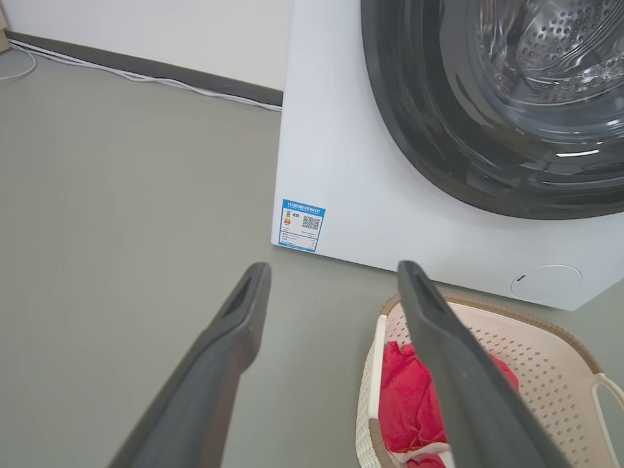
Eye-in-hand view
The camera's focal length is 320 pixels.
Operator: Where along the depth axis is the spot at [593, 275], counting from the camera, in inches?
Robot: 19.7
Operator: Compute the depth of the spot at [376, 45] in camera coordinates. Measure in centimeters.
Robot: 33.0
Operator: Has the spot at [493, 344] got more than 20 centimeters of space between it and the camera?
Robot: Yes.
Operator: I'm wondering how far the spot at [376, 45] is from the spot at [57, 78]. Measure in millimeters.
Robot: 894
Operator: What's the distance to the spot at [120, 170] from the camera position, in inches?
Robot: 26.2
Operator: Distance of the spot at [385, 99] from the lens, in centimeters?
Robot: 36.6
